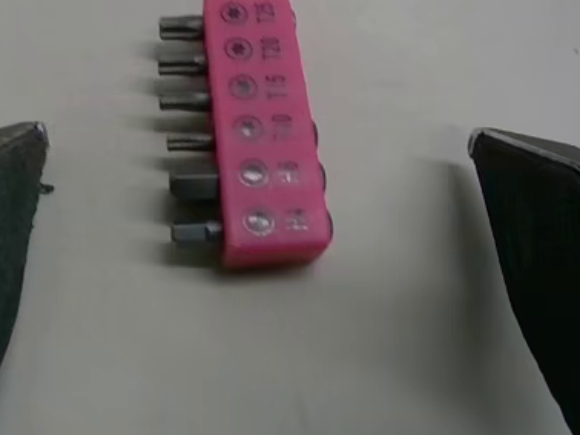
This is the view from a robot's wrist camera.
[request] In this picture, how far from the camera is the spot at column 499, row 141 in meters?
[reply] 0.091
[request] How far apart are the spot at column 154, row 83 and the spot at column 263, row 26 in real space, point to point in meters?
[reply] 0.021
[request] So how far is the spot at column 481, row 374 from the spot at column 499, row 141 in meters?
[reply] 0.036
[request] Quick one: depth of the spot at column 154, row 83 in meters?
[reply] 0.102
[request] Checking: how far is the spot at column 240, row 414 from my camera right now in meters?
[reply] 0.090
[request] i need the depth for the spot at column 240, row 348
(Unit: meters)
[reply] 0.093
